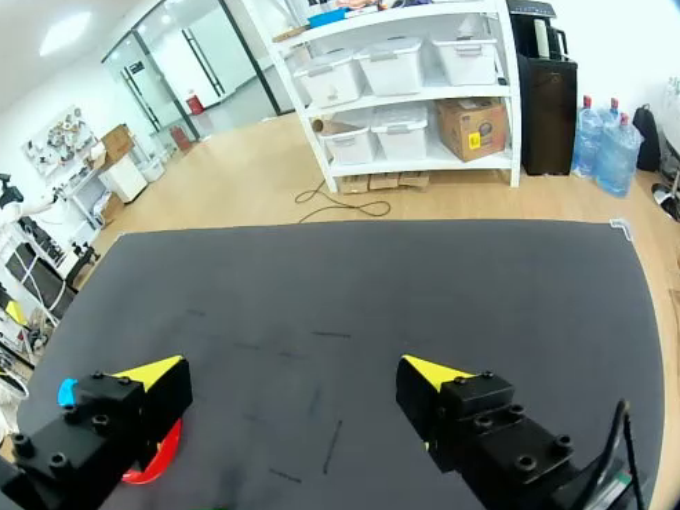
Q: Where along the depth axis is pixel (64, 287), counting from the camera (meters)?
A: 1.5 meters
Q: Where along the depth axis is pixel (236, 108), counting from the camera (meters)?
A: 3.8 meters
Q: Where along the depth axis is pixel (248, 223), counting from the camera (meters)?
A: 1.9 meters
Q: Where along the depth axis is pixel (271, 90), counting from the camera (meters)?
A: 3.4 meters
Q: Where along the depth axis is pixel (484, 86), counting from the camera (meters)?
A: 1.0 meters
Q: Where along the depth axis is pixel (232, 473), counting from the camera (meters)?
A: 0.2 meters
